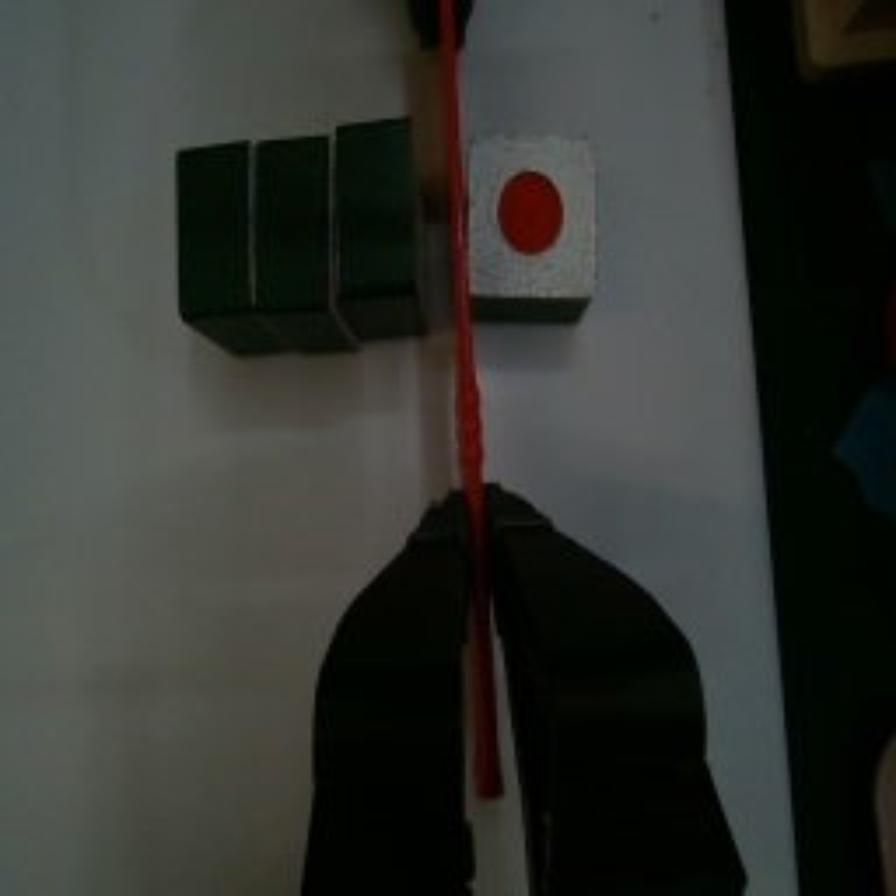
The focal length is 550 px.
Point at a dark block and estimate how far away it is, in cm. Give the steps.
Position in the image: (379, 211)
Edges: (341, 231), (418, 227)
Apparent size = sqrt((418 - 341)**2 + (231 - 227)**2) = 77 px
Actual size ~ 1.9 cm
Depth = focal length * actual size / apparent size = 550 * 1.9 / 77 = 13.6 cm
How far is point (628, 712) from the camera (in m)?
0.07
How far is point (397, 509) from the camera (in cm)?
17.2
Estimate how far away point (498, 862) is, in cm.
16.1
